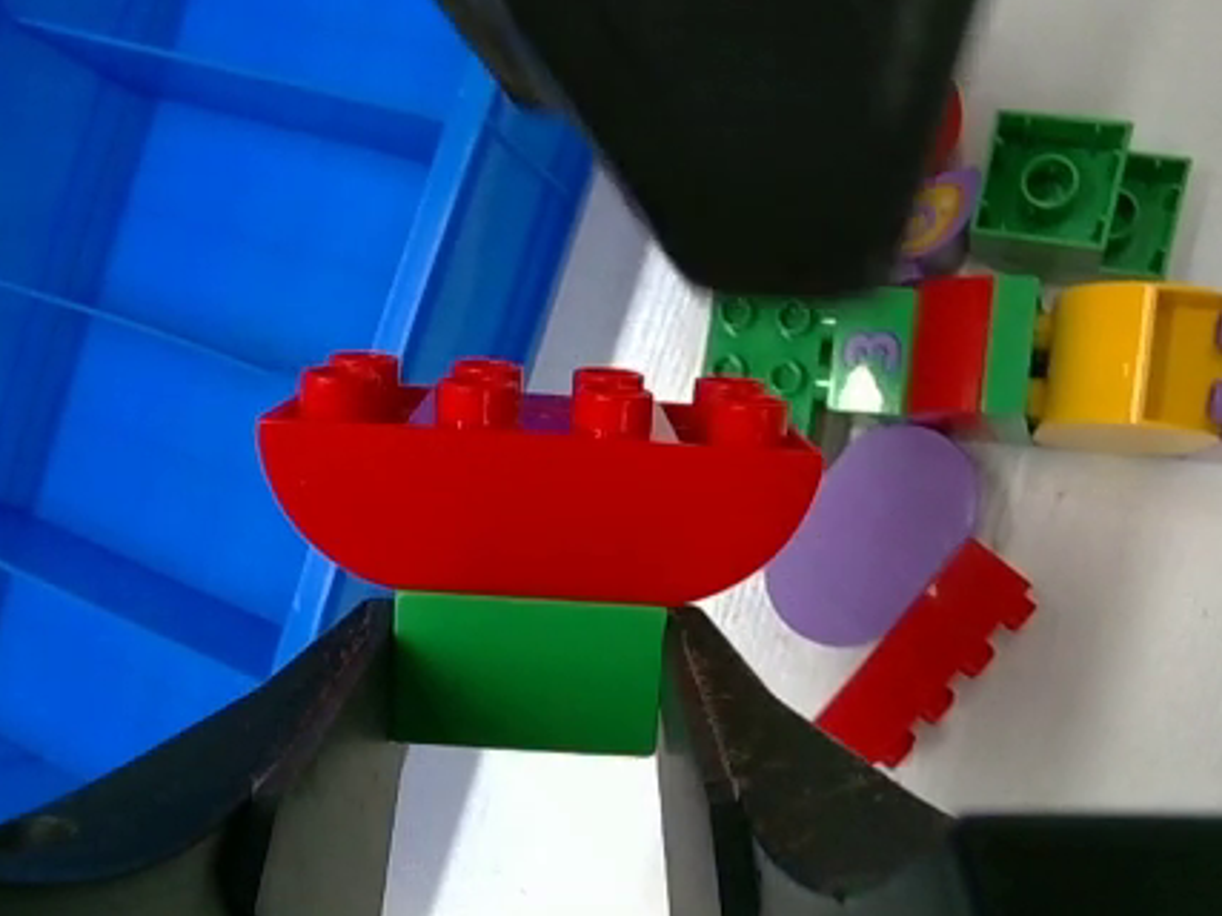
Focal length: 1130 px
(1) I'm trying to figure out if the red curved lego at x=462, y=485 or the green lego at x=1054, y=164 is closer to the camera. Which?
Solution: red curved lego
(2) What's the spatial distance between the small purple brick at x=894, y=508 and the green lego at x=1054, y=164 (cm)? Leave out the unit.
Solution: 9.3
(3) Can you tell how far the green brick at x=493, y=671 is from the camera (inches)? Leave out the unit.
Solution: 5.2
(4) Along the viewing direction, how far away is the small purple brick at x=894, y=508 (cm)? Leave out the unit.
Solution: 29.0
